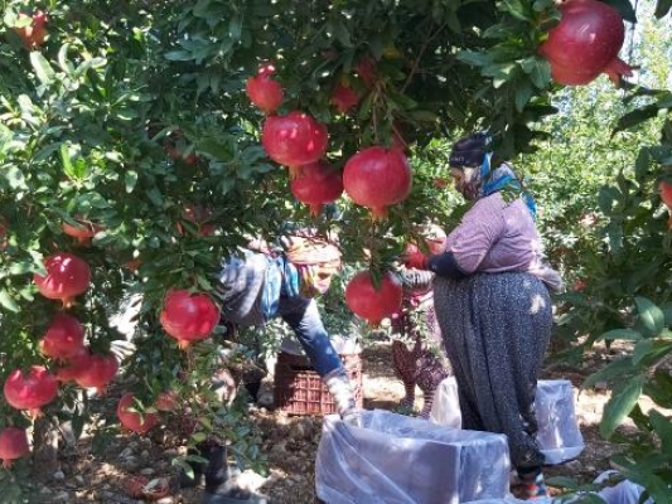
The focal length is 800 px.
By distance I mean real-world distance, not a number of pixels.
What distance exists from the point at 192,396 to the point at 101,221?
560 millimetres

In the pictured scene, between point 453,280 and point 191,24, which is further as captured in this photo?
point 453,280

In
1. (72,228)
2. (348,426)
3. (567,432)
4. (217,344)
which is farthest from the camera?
(567,432)

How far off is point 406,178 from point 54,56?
945 mm

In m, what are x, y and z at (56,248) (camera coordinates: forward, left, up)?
(1.53, 0.53, 0.01)

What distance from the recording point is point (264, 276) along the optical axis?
3333mm

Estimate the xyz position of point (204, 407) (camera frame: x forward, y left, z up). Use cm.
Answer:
(179, 29, -35)

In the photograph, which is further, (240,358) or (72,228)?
(240,358)

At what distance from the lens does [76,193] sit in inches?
53.6

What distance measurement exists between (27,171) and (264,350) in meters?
2.94

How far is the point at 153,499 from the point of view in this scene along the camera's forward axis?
11.2ft

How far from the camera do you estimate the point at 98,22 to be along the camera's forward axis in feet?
5.50

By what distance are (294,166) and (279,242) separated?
2.67 feet

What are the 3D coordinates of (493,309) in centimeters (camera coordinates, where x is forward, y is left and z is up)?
(299, -59, -22)

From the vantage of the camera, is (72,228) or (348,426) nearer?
(72,228)

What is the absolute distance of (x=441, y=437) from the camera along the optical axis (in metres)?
2.96

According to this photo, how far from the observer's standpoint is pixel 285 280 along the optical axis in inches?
137

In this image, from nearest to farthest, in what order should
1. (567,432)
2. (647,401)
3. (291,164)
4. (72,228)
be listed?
(291,164) → (72,228) → (567,432) → (647,401)

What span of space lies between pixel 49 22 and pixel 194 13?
2.10 feet

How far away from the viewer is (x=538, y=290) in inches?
120

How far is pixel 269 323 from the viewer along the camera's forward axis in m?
4.19

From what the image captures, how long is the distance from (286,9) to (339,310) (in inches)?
132

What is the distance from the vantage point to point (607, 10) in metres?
0.81
